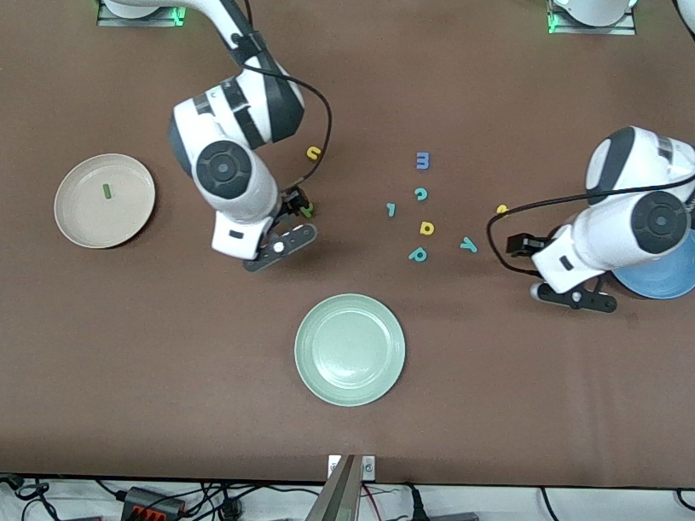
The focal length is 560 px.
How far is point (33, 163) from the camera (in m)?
1.155
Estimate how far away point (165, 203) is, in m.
1.121
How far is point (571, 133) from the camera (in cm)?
116.9
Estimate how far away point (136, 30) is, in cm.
126.2
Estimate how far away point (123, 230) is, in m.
1.099
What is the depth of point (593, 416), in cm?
98.1
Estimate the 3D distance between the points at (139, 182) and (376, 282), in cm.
52.4
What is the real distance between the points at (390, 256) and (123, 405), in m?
0.557
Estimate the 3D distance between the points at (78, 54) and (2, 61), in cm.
16.4
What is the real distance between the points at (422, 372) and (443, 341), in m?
0.068
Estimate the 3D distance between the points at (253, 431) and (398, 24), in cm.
90.1
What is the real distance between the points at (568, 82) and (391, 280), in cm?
58.7
